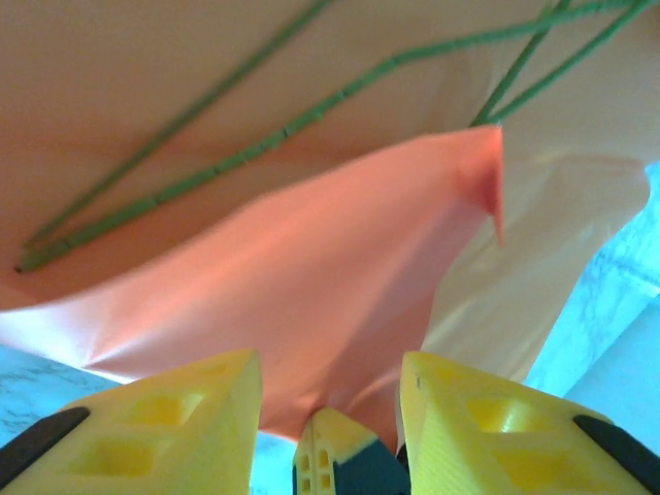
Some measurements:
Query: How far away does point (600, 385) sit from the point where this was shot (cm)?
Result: 68.8 centimetres.
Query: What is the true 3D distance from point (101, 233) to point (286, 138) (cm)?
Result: 7.4 centimetres.
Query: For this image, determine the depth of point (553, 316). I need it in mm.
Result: 435 millimetres.
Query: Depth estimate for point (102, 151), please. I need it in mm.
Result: 124 millimetres.
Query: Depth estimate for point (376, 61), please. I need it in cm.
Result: 16.3 centimetres.
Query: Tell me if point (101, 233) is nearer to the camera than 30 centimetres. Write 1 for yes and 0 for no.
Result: 1
